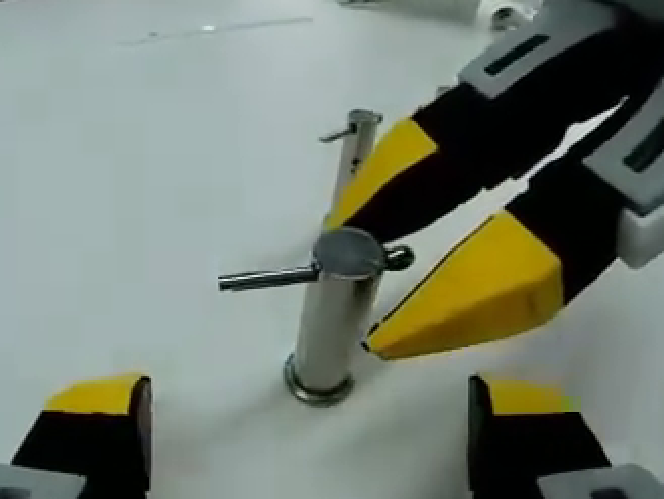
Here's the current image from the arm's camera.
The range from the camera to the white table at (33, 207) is 7.4 inches.
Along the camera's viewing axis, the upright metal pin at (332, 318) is 4.6 inches out.
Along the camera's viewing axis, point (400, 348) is 3.9 inches out.
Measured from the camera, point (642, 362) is 6.9 inches away.
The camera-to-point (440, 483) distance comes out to 5.0 inches.
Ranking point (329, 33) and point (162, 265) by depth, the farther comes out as point (329, 33).
